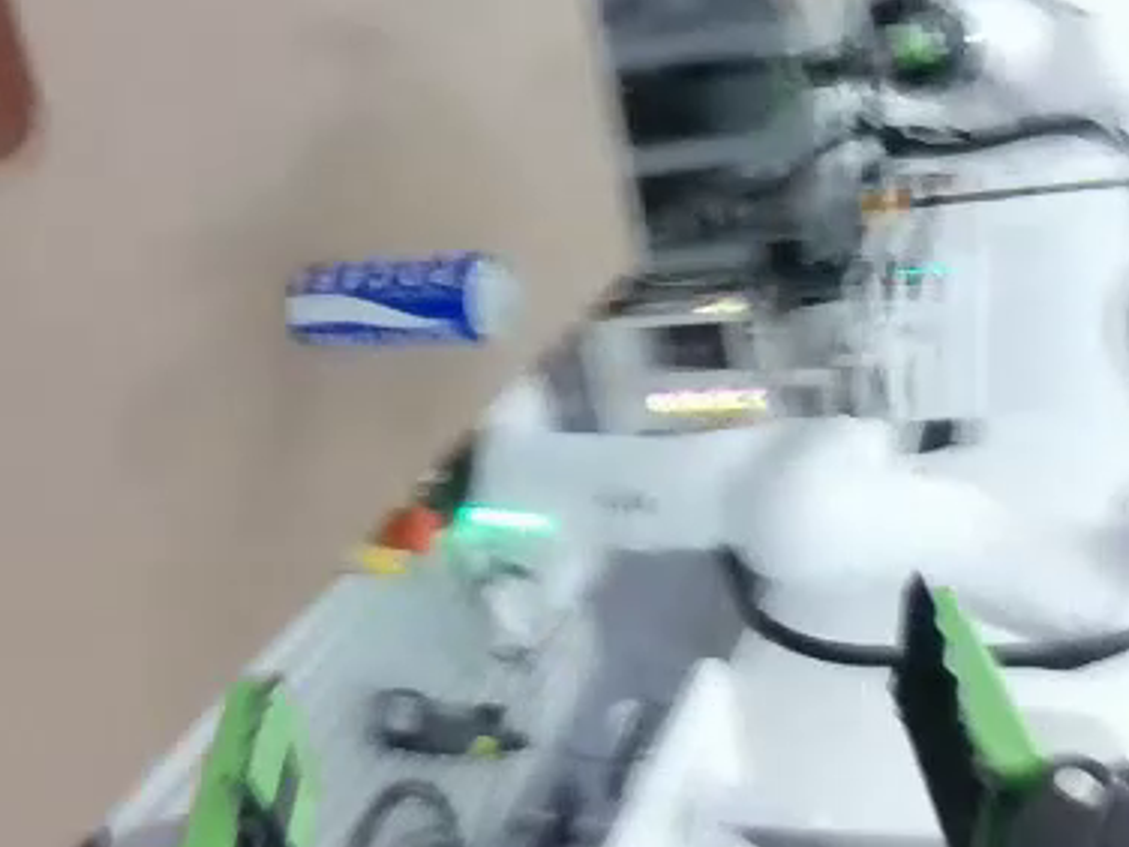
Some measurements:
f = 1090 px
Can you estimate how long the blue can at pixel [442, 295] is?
13.9 cm.
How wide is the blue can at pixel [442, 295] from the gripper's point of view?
4.8 cm.
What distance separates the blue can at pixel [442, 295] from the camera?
60.0 cm.
